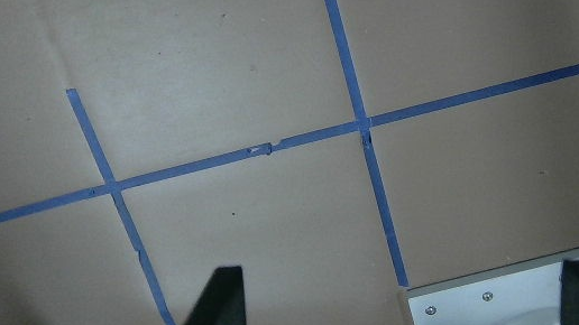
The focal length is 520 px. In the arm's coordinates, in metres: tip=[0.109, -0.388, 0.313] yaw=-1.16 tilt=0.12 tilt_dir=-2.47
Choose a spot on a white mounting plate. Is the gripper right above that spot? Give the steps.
White mounting plate: at (521, 288)
Going straight down, the gripper lands at: (362, 72)
Gap right in the image ≈ 0.159 m
Gap up in the image ≈ -0.232 m
Image right, in the arm's axes = (cos(yaw), sin(yaw)) = (cos(-1.16), sin(-1.16)) = (0.399, -0.917)
Image up, in the arm's axes = (-sin(yaw), cos(yaw)) = (0.917, 0.399)
Move = gap right * image right + gap up * image up = 0.159 * (0.399, -0.917) + (-0.232) * (0.917, 0.399) = (-0.149, -0.238) m
Target = tip + move = (0.109, -0.388) + (-0.149, -0.238) = (-0.040, -0.626) m
Length of the move = sqrt((-0.149)^2 + (-0.238)^2) = 0.281 m
Lined up (within 0.02 m)? 0.281 >= 0.02, so no
